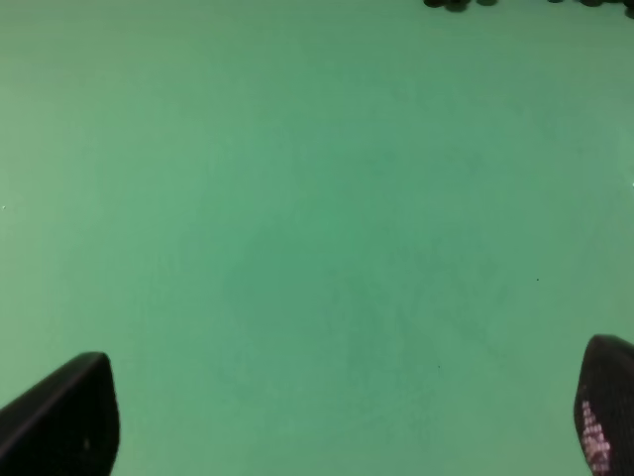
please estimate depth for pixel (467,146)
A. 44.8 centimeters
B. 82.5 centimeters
A
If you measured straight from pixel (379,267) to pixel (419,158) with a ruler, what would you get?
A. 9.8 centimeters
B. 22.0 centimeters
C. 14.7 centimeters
A
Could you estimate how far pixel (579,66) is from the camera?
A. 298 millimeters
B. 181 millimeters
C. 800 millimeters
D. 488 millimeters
D
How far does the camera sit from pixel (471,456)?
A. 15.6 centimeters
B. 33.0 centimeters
B
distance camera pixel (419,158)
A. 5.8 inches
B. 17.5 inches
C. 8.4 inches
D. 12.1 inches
B
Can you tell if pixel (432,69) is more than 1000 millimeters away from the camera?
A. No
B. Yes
A
